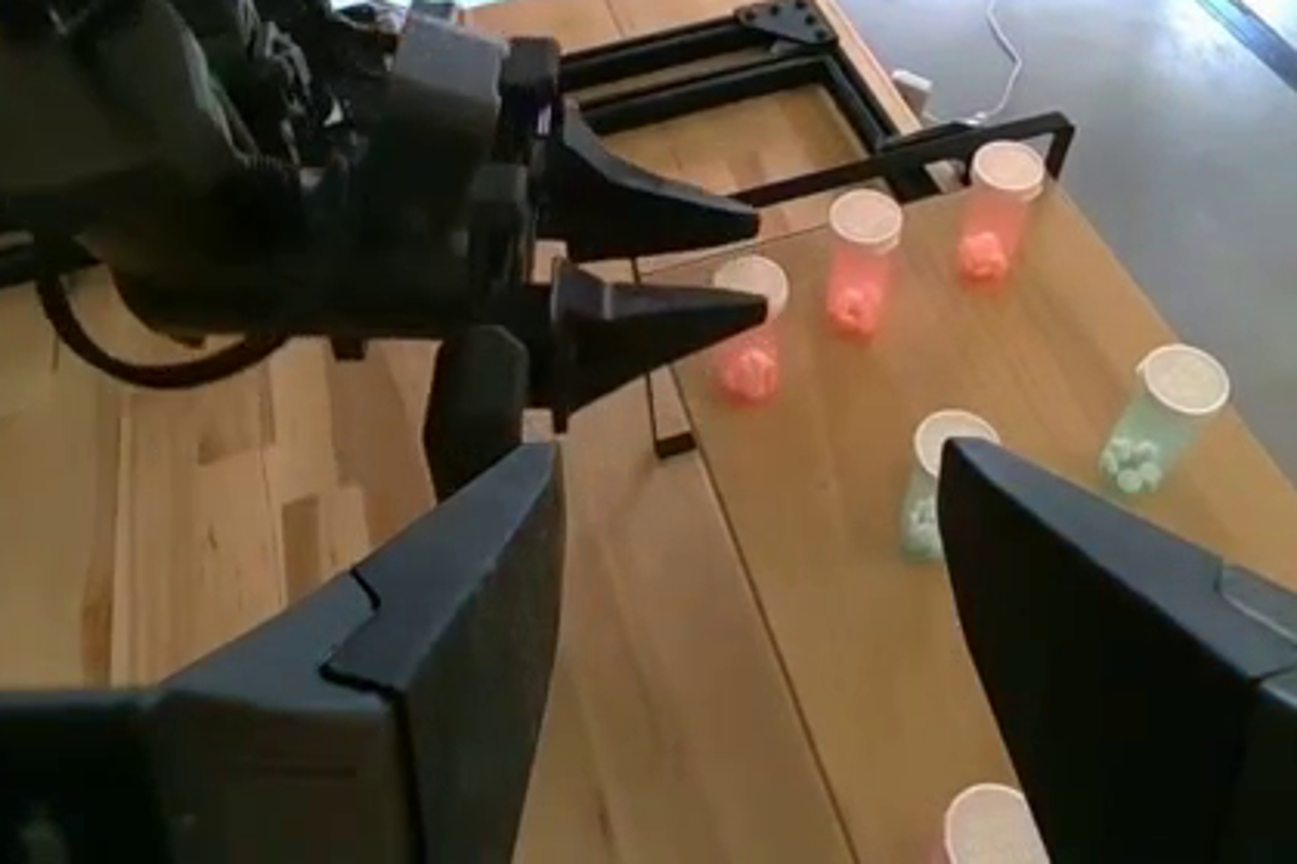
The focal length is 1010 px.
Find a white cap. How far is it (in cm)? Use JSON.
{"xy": [1187, 379], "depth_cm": 31.9}
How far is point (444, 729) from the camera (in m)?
0.065
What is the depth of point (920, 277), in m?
0.431
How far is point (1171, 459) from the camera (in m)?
0.347
